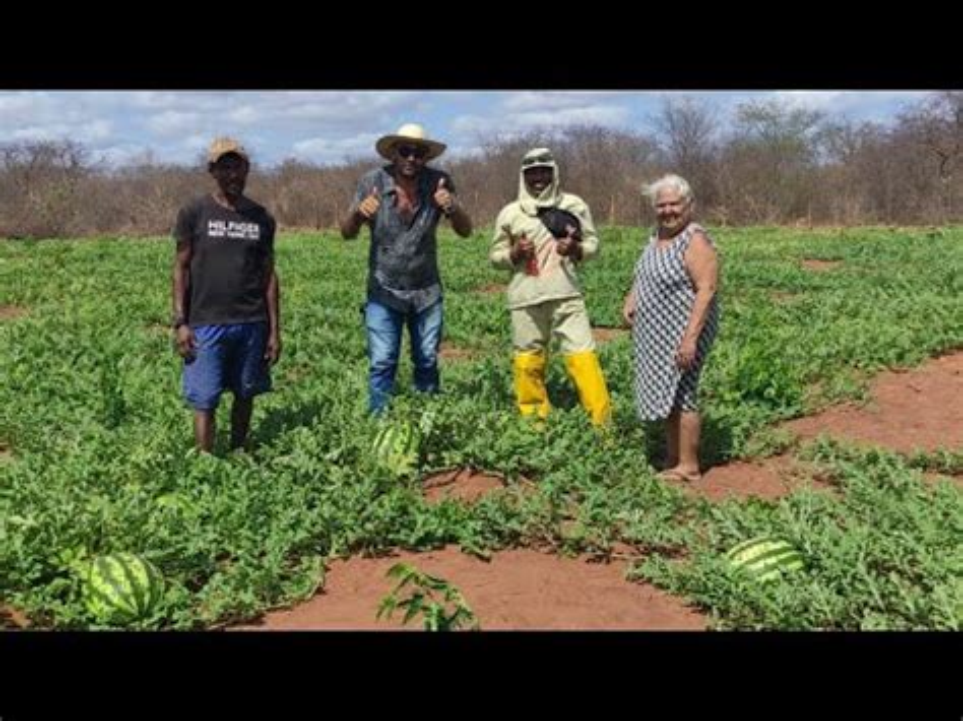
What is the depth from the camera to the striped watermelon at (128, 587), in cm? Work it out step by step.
Opposite edges: (82, 587), (164, 587)
Real span across the view ≈ 31.5 cm
Apparent span = 164 - 82 = 82 px
Focal length ≈ 1050 px
Depth = focal length × real span / apparent span = 1050 × 31.5 / 82 = 403.4 cm
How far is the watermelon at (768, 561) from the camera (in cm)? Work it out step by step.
Opposite edges: (728, 566), (800, 551)
Real span across the view ≈ 30.6 cm
Apparent span = √((800 - 728)² + (566 - 551)²) = 74 px
Depth = focal length × real span / apparent span = 1050 × 30.6 / 74 = 434.2 cm
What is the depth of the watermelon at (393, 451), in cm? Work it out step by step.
Opposite edges: (396, 420), (396, 475)
Real span across the view ≈ 30.3 cm
Apparent span = 475 - 420 = 55 px
Depth = focal length × real span / apparent span = 1050 × 30.3 / 55 = 578.5 cm
